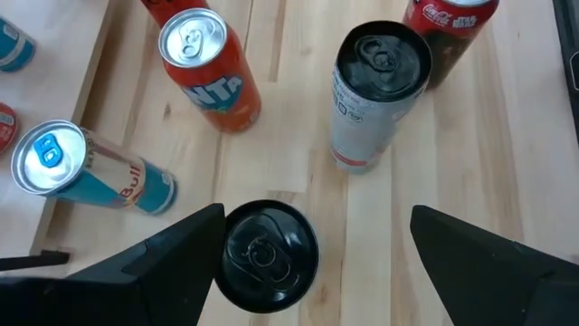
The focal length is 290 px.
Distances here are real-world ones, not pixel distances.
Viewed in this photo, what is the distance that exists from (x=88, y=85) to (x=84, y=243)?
0.172 meters

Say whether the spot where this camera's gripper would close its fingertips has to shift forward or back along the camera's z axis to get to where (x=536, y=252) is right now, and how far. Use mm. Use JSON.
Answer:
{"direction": "back", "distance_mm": 41}

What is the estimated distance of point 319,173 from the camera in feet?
1.025

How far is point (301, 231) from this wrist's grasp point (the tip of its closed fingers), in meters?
0.040

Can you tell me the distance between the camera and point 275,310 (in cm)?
13.7

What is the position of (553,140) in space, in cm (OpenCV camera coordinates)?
(27.2, -2.6, 30.2)

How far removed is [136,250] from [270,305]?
0.088 meters

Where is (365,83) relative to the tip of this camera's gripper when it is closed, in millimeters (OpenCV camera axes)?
(31, -66, 57)

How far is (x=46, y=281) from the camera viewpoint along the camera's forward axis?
38mm

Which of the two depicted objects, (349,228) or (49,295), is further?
(349,228)

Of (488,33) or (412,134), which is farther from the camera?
(488,33)

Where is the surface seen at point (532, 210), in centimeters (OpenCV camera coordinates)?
(23.7, 4.4, 28.6)

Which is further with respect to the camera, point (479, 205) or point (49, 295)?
point (479, 205)

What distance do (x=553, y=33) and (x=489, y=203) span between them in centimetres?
22.1

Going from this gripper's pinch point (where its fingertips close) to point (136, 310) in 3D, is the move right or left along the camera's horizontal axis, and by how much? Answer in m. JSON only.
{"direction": "left", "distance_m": 0.040}

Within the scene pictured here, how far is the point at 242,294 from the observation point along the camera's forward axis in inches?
5.49

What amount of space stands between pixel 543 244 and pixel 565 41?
0.228 m

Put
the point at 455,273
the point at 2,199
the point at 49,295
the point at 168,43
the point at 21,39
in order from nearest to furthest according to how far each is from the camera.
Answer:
the point at 49,295 → the point at 455,273 → the point at 168,43 → the point at 2,199 → the point at 21,39

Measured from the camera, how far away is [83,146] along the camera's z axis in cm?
19.4

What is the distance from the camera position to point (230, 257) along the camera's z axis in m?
0.143

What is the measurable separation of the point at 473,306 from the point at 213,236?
7.6 cm

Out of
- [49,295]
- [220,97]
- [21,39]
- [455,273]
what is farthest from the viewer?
[21,39]

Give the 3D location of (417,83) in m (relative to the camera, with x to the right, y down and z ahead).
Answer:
(0.070, -0.046, 0.163)

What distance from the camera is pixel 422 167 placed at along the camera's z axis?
30.5cm

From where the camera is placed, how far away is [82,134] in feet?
0.640

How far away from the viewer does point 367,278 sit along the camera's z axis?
0.923ft

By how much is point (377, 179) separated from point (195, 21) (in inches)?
8.77
